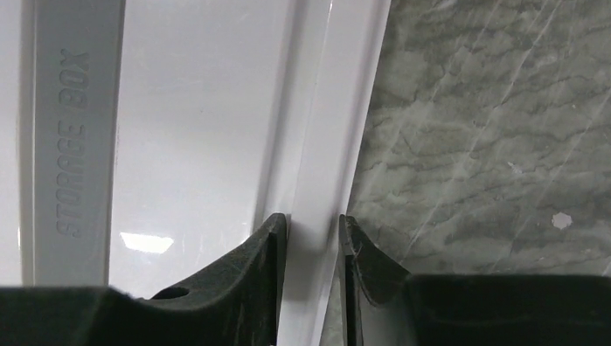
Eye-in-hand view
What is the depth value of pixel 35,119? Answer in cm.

16.8 cm

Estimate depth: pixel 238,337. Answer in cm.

7.2 cm

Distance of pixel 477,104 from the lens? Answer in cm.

14.3 cm

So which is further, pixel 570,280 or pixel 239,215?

pixel 239,215

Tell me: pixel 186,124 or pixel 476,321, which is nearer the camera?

pixel 476,321

